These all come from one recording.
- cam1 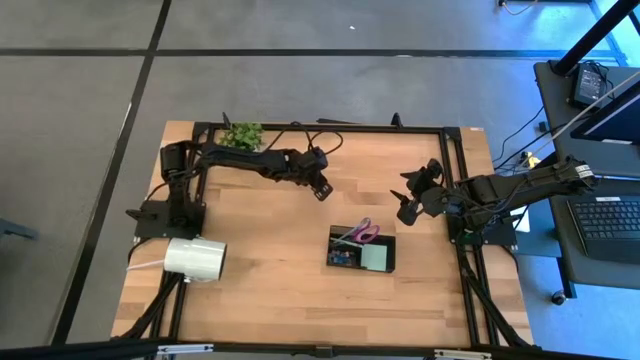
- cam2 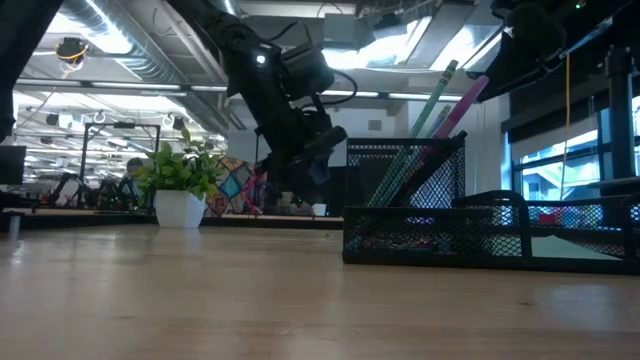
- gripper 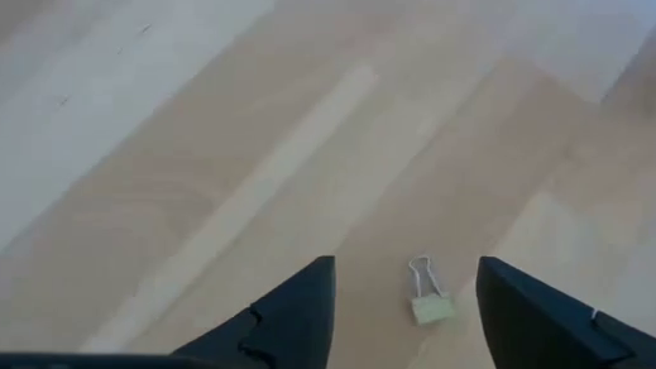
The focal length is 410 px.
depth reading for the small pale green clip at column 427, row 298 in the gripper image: 15.2 centimeters
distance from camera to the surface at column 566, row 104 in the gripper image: 17.9 centimeters
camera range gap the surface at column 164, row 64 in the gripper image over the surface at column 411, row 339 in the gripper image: 3.0 centimeters
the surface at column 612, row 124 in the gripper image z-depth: 17.6 centimeters
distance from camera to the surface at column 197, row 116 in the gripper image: 17.2 centimeters
